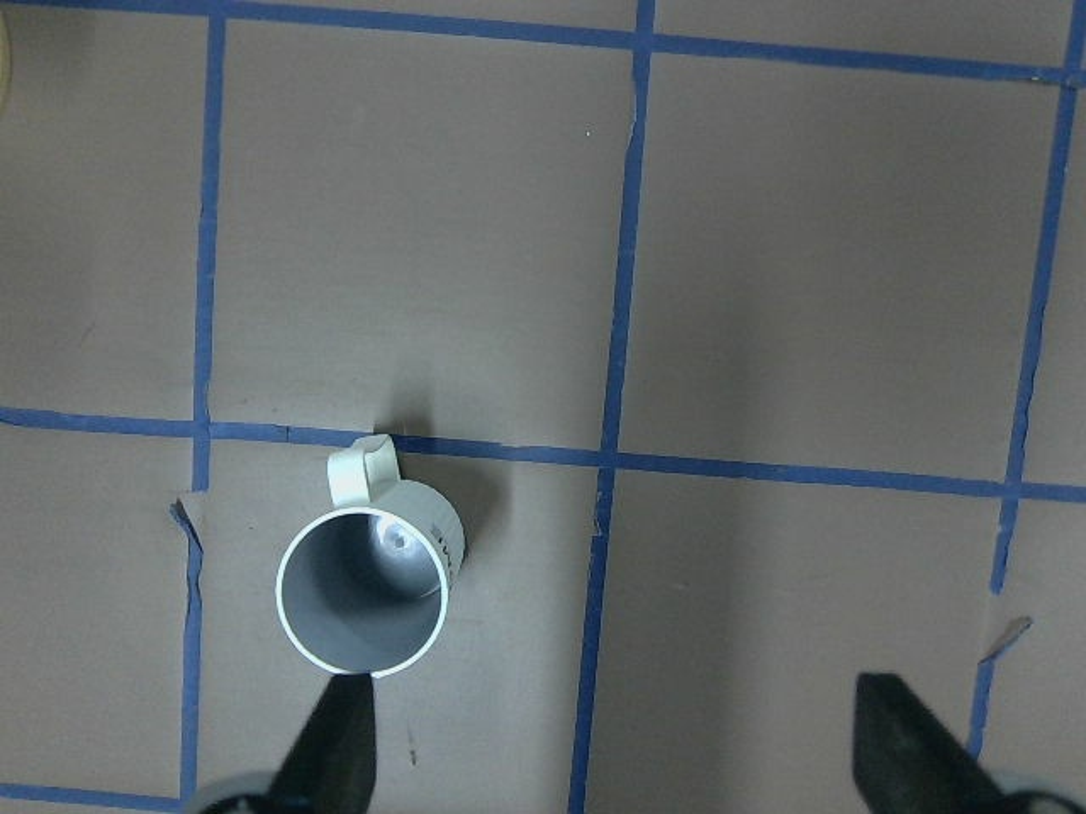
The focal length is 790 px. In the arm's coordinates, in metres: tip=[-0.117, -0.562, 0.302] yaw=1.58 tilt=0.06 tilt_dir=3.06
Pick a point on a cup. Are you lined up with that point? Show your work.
Cup: at (367, 575)
Where the gripper would land: (570, 480)
Error right in the image ≈ -0.123 m
Error up in the image ≈ -0.054 m
Image right, in the arm's axes = (cos(yaw), sin(yaw)) = (cos(1.58), sin(1.58)) = (-0.009, 1.000)
Image up, in the arm's axes = (-sin(yaw), cos(yaw)) = (-1.000, -0.009)
Move = error right × image right + error up × image up = -0.123 × (-0.009, 1.000) + (-0.054) × (-1.000, -0.009) = (0.055, -0.123) m
New position = tip + move = (-0.117, -0.562) + (0.055, -0.123) = (-0.062, -0.685) m
Length of the move = √(0.055² + (-0.123)²) = 0.135 m
Lined up (within 0.02 m)? 0.135 ≥ 0.02, so no
